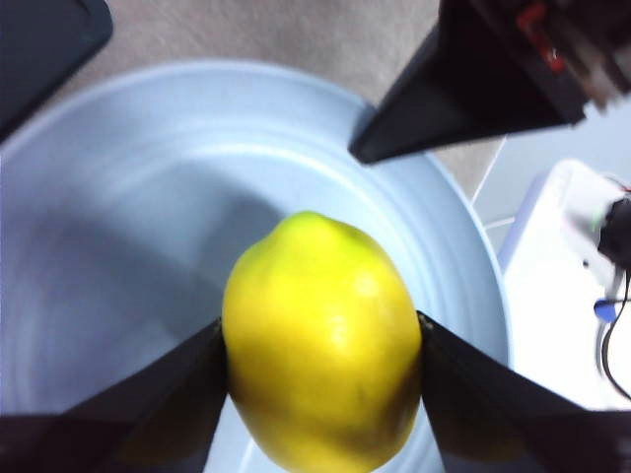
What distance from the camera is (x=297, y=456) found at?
4.22 inches

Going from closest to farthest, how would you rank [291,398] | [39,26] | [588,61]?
[291,398]
[588,61]
[39,26]

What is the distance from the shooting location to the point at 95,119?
15.7 cm

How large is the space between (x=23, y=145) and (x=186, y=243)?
71 mm

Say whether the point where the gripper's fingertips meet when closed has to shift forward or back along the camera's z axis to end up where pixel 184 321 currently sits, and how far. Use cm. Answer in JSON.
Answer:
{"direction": "forward", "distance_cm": 6.2}

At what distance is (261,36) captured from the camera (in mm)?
329

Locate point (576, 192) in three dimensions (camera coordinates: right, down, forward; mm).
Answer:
(206, -36, 365)

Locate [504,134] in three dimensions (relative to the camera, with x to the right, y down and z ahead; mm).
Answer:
(61, -35, 151)

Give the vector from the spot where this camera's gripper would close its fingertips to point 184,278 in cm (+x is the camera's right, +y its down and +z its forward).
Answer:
(-6.0, -0.9, 6.3)

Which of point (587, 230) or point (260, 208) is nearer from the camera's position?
point (260, 208)

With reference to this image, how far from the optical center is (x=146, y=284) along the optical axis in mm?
188

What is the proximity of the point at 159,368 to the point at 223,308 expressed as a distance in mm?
25

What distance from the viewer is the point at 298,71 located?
0.329 meters

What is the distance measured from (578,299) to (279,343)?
311 millimetres

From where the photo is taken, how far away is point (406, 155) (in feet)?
0.572

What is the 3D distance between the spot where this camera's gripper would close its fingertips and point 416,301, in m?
0.095

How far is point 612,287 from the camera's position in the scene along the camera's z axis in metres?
0.348

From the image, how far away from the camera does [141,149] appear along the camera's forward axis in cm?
17.6

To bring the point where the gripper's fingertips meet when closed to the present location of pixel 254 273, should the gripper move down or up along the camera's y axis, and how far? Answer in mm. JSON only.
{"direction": "up", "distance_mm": 18}

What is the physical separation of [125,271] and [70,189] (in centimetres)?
3.9

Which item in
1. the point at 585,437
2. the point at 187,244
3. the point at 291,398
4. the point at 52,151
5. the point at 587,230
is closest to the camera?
the point at 585,437

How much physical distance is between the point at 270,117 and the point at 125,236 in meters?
0.077

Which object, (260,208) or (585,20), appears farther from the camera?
(260,208)

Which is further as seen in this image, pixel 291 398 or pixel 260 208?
pixel 260 208

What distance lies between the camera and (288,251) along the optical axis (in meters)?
0.112

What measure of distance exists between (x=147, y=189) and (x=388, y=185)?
0.107 metres

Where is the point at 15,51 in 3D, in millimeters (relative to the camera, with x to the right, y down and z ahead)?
(-191, -115, 277)
